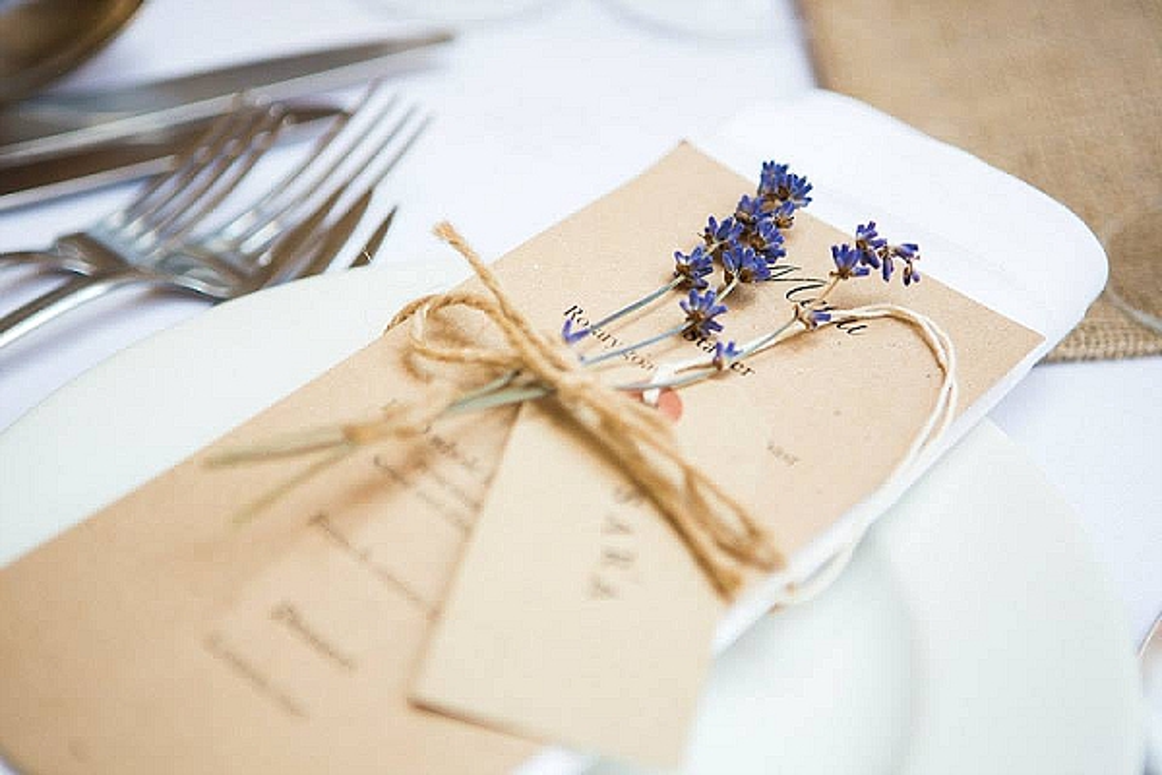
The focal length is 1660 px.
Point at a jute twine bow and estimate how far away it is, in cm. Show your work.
Position in the image: (595, 417)
Edges: (409, 305), (781, 564)
Size in pixels = sqrt((781 - 409)^2 + (564 - 305)^2) = 453 px
Real size: about 10.0 cm
Distance = focal length * real size / size in pixels = 1660 * 10.0 / 453 = 36.6 cm
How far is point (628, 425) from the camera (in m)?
0.36
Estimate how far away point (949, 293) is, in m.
0.42
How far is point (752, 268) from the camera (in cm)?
41.2
